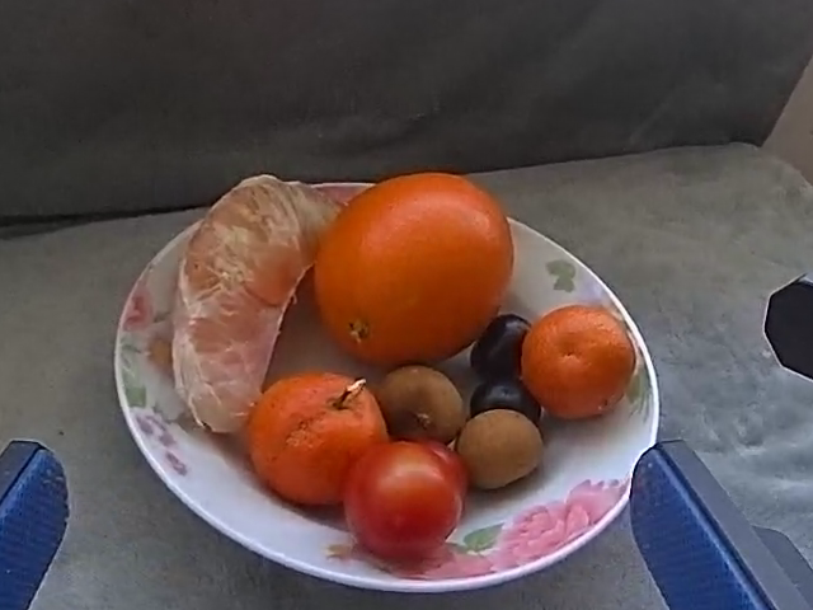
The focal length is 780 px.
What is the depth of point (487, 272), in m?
0.257
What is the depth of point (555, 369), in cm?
23.6
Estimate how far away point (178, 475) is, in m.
0.203
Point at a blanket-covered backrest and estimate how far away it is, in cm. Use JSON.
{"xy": [136, 1], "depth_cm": 27.1}
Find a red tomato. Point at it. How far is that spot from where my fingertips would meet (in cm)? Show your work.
Where the fingertips would meet: pixel (346, 439), depth ~ 13.1 cm
Red tomato: pixel (405, 500), depth ~ 19.3 cm
Forward = object depth - fingertip depth = 19.3 - 13.1 = 6.2 cm
Right of the fingertips ~ 1.5 cm
Down from the fingertips ~ 3.3 cm
Distance = sqrt(forward**2 + right**2 + down**2) = sqrt(6.2**2 + 1.5**2 + 3.3**2) = 7.2 cm
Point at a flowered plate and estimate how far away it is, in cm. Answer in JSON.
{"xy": [543, 535], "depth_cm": 20.2}
